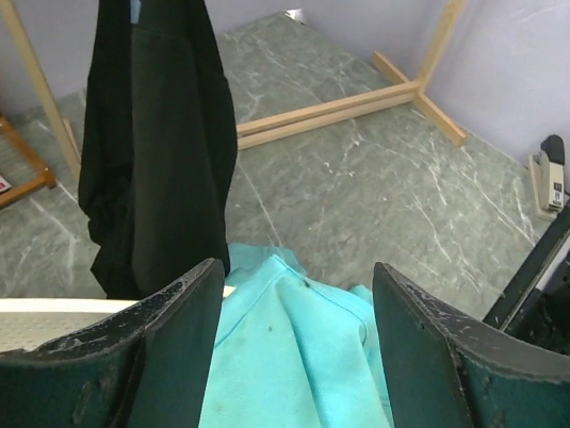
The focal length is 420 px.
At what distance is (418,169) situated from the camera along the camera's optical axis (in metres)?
0.68

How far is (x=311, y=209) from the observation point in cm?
61.0

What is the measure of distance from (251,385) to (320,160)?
0.48m

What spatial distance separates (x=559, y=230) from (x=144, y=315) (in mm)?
721

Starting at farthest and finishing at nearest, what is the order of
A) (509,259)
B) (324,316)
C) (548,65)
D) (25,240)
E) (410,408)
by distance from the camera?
(548,65), (509,259), (25,240), (324,316), (410,408)

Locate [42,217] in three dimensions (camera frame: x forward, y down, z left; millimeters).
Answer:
(555, 5, 318)

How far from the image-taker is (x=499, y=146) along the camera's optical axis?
77.3 centimetres

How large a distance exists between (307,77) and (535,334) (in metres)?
0.58

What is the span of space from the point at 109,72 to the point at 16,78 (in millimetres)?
215

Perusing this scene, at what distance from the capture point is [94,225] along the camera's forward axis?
0.51m

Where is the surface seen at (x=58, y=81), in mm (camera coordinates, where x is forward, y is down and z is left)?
(684, -214, 365)

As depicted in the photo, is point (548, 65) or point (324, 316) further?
point (548, 65)

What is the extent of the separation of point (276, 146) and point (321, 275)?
24.1cm

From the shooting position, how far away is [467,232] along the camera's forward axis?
24.21 inches

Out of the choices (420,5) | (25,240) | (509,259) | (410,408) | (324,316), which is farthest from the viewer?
(420,5)

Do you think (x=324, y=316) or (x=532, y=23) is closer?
(x=324, y=316)

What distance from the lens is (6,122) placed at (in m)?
0.57

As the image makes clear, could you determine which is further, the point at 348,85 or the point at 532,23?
the point at 348,85

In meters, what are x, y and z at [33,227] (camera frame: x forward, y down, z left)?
(0.545, 0.017, 0.323)

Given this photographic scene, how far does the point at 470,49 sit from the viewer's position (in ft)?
2.39

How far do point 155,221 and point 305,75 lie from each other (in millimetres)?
587

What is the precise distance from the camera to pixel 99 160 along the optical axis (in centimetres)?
54.0

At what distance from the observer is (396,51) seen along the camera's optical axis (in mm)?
836
